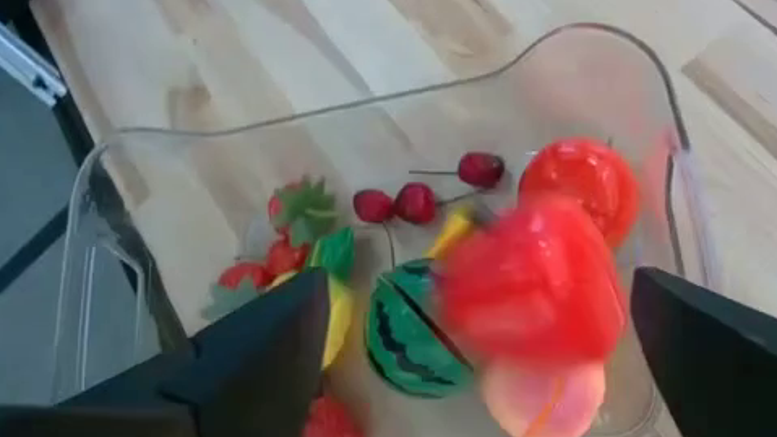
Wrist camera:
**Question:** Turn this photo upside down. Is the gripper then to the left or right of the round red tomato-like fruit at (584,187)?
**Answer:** Right.

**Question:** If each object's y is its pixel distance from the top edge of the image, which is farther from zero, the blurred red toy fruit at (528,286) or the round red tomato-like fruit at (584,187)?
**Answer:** The blurred red toy fruit.

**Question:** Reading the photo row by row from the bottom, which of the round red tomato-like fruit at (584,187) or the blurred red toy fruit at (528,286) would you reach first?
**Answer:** The blurred red toy fruit.

